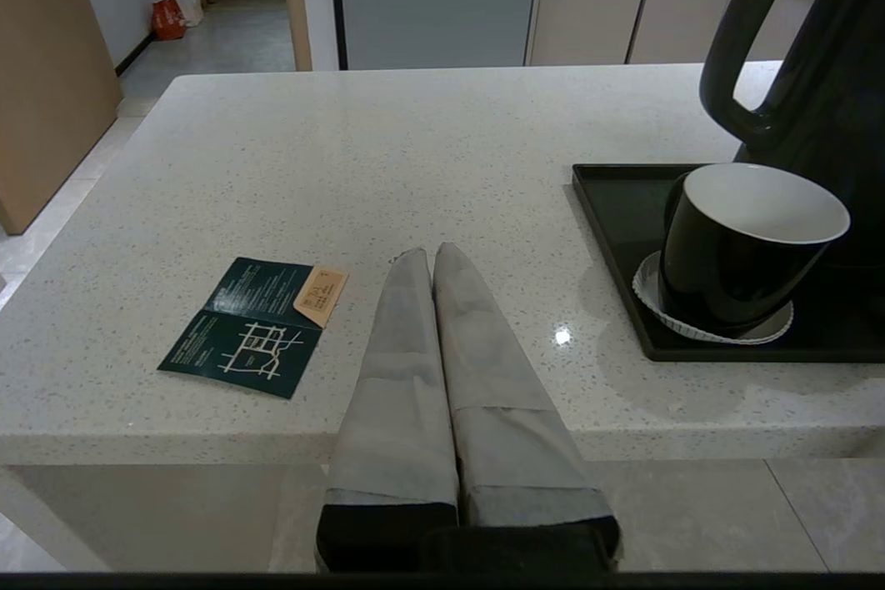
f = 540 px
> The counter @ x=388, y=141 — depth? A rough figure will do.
The counter @ x=388, y=141 sits about 60 cm away.
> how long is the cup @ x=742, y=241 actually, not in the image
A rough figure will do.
I'd say 11 cm.
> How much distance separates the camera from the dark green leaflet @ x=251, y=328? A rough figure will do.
Its depth is about 39 cm.
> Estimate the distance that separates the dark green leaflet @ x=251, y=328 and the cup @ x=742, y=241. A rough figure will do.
My estimate is 32 cm.
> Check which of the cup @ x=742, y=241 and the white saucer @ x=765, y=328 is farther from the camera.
The white saucer, it's more distant.
